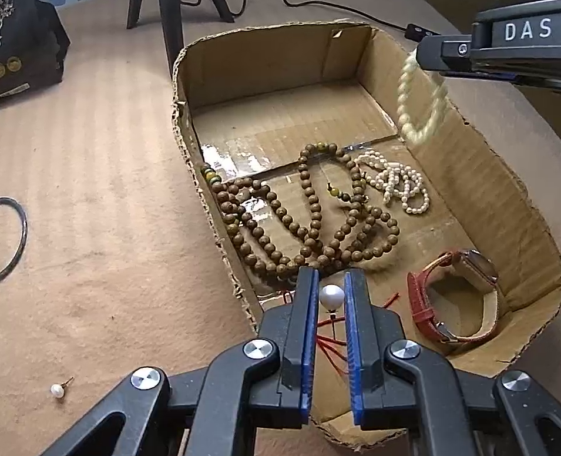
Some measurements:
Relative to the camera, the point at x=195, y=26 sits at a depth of 34.9 cm.
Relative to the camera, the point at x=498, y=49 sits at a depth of 8.3 cm.
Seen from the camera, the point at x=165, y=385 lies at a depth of 7.4 cm.
